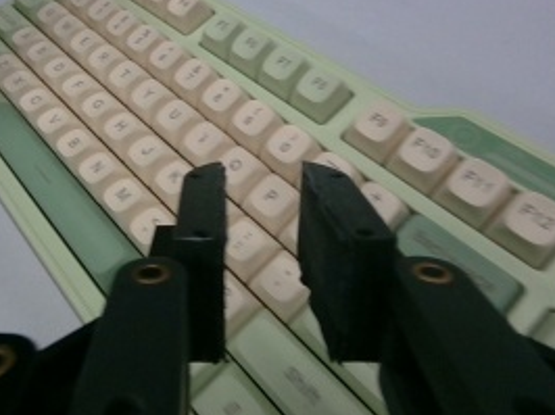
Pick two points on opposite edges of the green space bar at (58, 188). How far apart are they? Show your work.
Real size ≈ 1.8 cm
Edge pixels: (37, 206), (73, 177)
Apparent size = √((73 − 37)² + (206 − 177)²) = 46 px
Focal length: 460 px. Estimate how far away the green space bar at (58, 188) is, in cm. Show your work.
Distance from the camera = focal length × real size / apparent size = 460 × 1.8 / 46 = 18.0 cm
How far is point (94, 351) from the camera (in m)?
0.06
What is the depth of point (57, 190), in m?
0.18
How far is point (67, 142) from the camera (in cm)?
19.3
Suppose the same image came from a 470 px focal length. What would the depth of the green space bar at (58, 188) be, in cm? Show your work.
Distance from the camera = focal length × real size / apparent size = 470 × 1.8 / 46 = 18.4 cm
